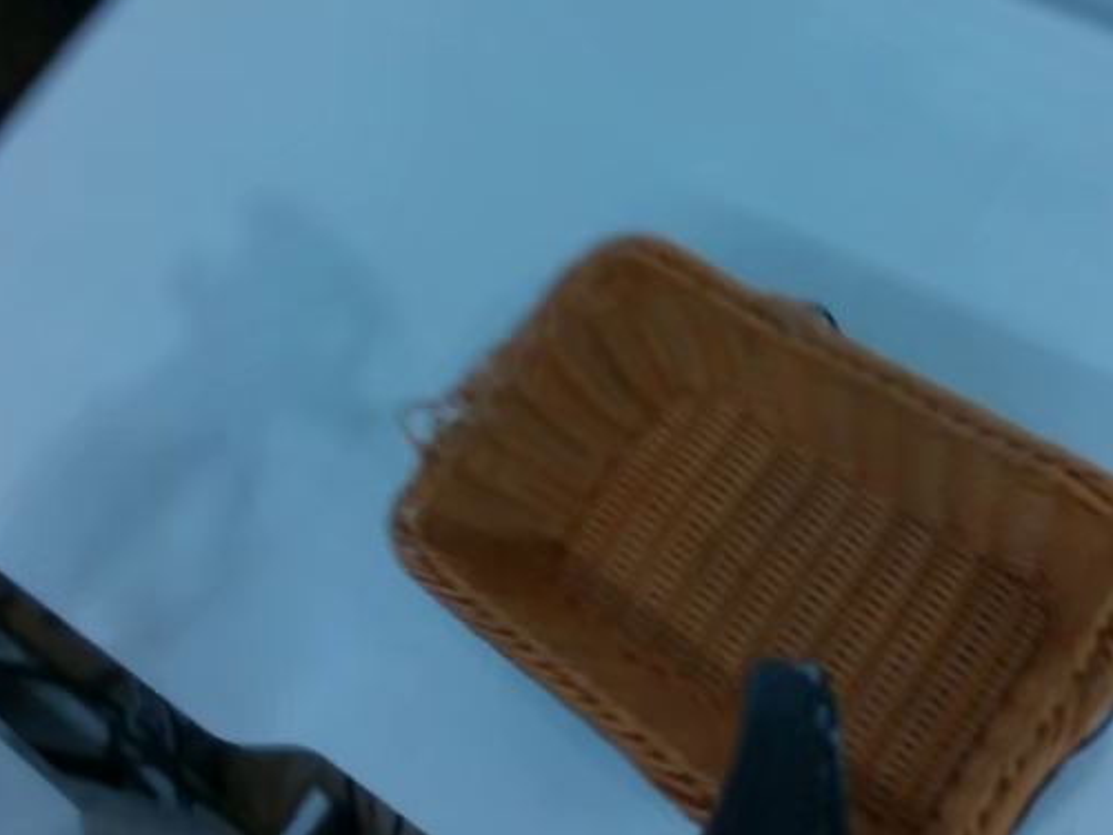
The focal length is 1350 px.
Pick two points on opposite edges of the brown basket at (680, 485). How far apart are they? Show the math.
Actual size ~ 31.9 cm
Opposite edges: (449, 405), (1080, 741)
Apparent size = sqrt((1080 - 449)**2 + (741 - 405)**2) = 715 px
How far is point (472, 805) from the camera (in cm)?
69.3
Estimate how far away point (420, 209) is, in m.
0.850
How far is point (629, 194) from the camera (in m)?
0.822
